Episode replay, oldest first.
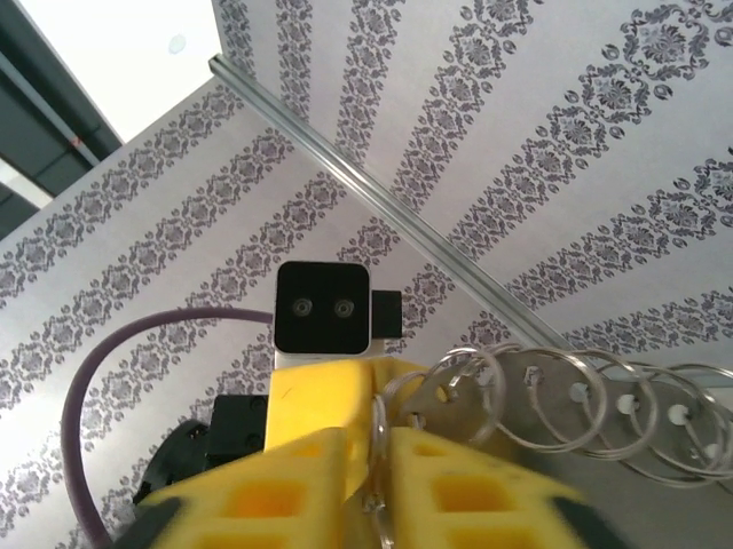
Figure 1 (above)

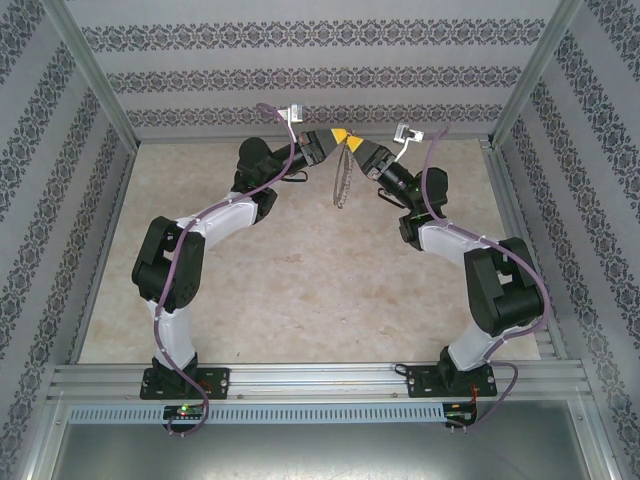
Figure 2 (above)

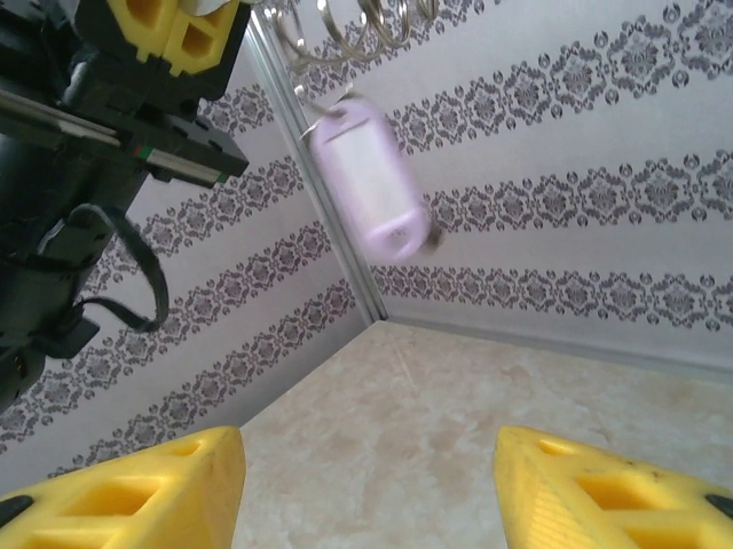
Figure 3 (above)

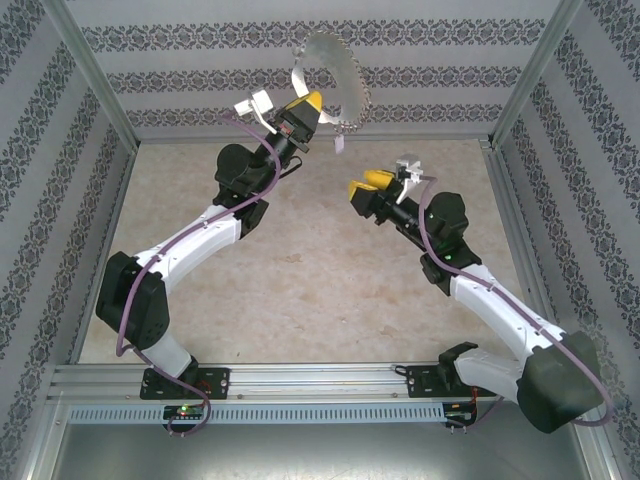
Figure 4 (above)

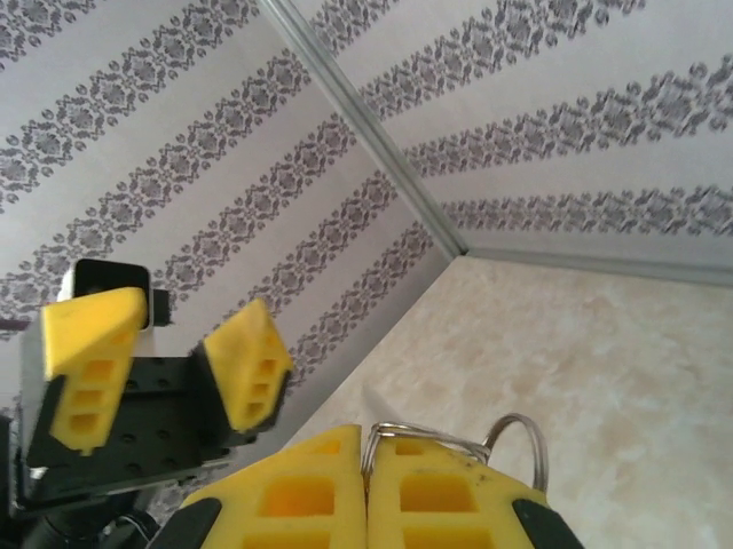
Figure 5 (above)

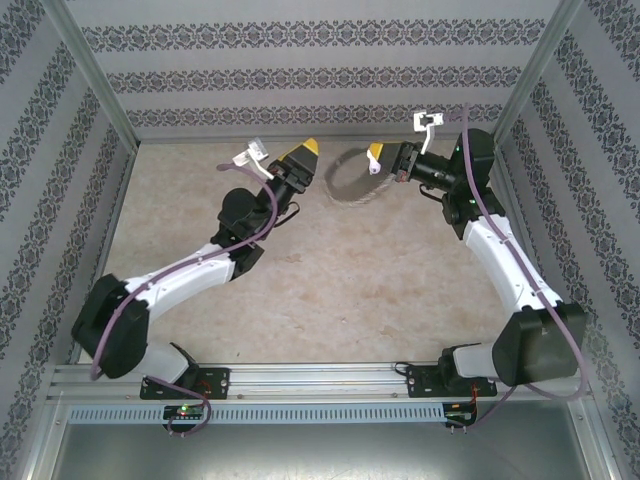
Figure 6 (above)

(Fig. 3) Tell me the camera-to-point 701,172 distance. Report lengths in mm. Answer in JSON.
{"answer_mm": 430}

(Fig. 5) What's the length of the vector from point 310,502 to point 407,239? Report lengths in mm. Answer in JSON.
{"answer_mm": 874}

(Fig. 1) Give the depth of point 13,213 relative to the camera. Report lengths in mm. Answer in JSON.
{"answer_mm": 2275}

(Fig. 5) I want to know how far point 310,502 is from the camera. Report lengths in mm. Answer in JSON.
{"answer_mm": 73}

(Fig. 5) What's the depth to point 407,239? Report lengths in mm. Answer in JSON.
{"answer_mm": 934}

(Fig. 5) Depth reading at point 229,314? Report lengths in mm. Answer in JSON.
{"answer_mm": 799}

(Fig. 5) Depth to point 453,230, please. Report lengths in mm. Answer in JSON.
{"answer_mm": 939}

